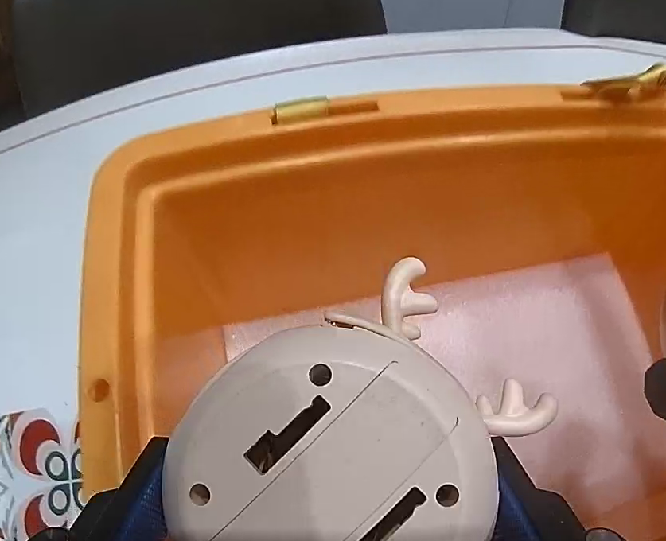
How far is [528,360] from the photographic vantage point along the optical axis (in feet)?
0.862

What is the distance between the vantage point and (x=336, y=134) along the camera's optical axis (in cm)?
17.6

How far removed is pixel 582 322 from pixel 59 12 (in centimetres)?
51.2

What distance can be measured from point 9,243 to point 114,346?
0.285 m

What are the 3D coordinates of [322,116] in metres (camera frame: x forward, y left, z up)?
(0.174, 0.004, 0.057)

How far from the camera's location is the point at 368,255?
9.45 inches

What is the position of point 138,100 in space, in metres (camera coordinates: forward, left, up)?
(0.402, 0.175, 0.158)

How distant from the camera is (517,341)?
0.268 metres

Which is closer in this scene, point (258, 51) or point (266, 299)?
point (266, 299)

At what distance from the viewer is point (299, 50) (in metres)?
0.427

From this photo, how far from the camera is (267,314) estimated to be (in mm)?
272

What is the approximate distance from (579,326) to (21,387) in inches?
14.17

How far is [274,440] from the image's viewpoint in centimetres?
8.6

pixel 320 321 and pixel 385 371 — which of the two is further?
pixel 320 321

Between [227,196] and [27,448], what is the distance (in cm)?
21.5

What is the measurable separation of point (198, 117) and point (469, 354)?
285 millimetres

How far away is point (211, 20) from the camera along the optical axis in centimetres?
43.0

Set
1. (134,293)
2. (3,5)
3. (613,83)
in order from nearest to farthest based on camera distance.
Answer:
(134,293) → (613,83) → (3,5)

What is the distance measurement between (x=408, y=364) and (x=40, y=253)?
33.3cm

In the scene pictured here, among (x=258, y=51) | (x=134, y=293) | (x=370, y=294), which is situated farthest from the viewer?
(x=258, y=51)

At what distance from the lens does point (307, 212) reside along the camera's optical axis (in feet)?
0.663

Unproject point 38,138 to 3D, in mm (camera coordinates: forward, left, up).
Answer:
(392, 276, 132)

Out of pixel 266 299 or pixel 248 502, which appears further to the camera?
pixel 266 299
